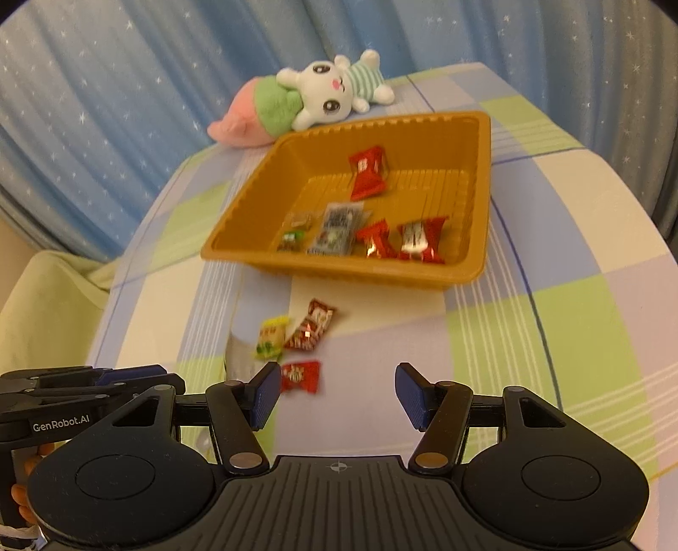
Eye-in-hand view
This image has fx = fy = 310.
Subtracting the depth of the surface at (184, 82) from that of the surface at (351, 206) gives -29.0 cm.
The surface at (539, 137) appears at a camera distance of 31.2 cm.
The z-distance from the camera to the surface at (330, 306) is 28.4 cm.
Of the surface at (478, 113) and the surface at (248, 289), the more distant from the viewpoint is the surface at (248, 289).
